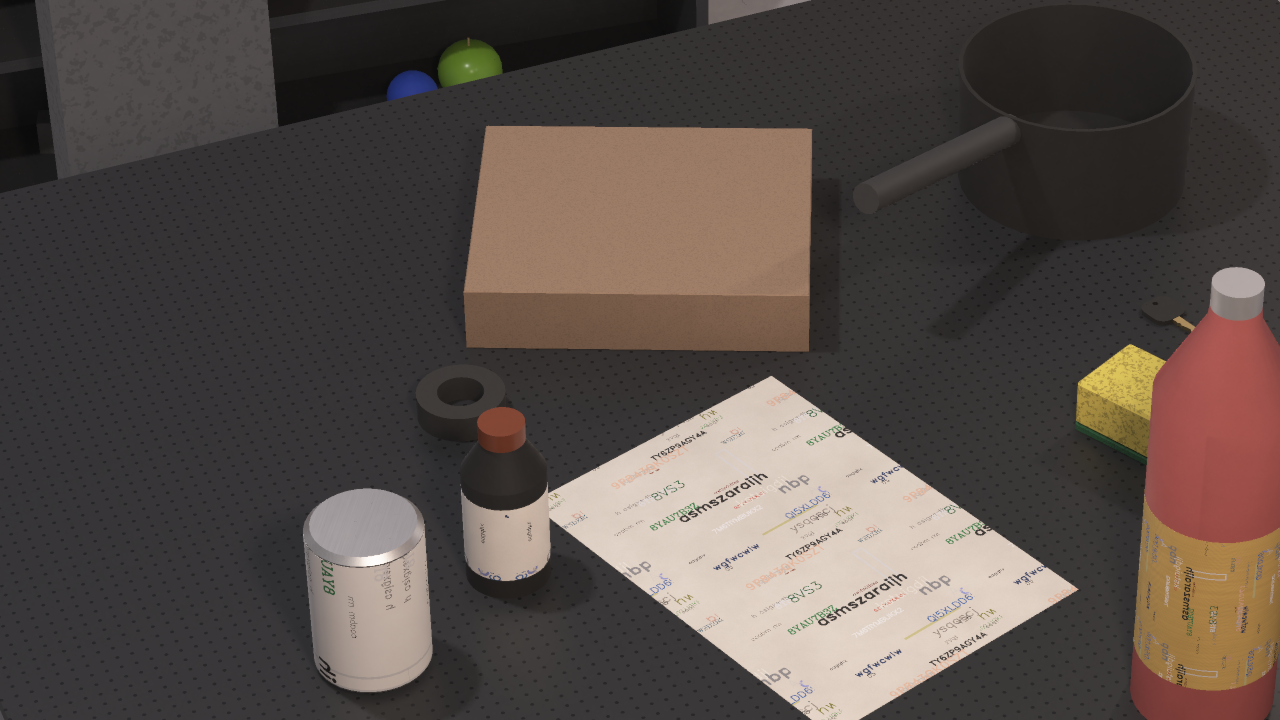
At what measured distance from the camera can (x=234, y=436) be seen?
8.767 ft

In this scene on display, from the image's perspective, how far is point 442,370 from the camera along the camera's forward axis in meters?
2.695

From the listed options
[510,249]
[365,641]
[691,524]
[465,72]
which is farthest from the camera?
[465,72]

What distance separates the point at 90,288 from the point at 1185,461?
2.878 ft

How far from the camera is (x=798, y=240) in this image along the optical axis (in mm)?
2757

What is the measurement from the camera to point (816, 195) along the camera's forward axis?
2.886 meters

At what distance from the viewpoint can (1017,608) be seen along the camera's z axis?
2516mm

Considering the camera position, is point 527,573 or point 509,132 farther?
point 509,132

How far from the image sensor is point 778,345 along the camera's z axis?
2.733 m

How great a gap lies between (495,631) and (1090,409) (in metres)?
0.435

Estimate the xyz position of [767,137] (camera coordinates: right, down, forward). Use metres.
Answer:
(0.092, -0.160, 2.860)

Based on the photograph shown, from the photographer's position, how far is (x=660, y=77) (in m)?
3.015

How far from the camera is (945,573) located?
2545mm

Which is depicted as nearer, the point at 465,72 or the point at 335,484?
the point at 335,484

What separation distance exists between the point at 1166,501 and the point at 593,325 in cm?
53.8

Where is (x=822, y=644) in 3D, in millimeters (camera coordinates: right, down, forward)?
(114, 178, 2492)

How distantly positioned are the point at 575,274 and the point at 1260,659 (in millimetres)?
589

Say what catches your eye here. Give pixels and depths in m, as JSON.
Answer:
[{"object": "box", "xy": [641, 239], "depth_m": 2.762}]
